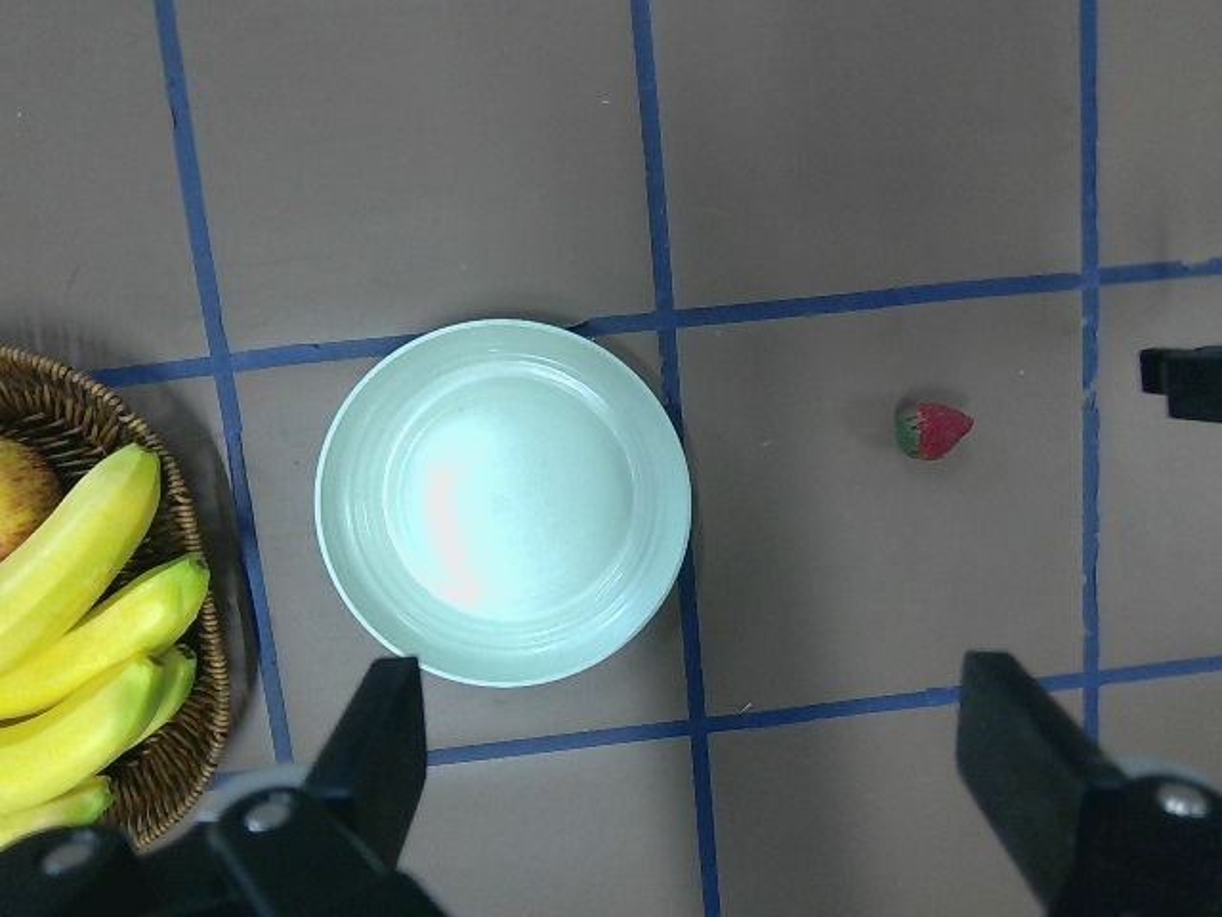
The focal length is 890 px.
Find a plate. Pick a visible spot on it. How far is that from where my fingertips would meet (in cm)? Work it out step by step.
Where the fingertips would meet: pixel (690, 671), depth ≈ 15.9 cm
Plate: pixel (503, 488), depth ≈ 48.6 cm
Ahead = object depth − fingertip depth = 48.6 − 15.9 = 32.7 cm
Right of the fingertips ≈ -7.8 cm
Down from the fingertips ≈ -2.1 cm
Straight-line distance = √(ahead² + right² + down²) = √(32.7² + (-7.8)² + (-2.1)²) = 33.7 cm
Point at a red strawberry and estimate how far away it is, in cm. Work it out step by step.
Pixel: (930, 428)
Opposite edges: (896, 431), (967, 431)
Size in the image = 967 − 896 = 71 px
Real size ≈ 3.6 cm
Depth = focal length × real size ÷ size in the image = 890 × 3.6 ÷ 71 = 45.1 cm
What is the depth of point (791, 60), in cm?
46.4
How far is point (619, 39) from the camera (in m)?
0.456
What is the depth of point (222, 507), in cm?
48.2
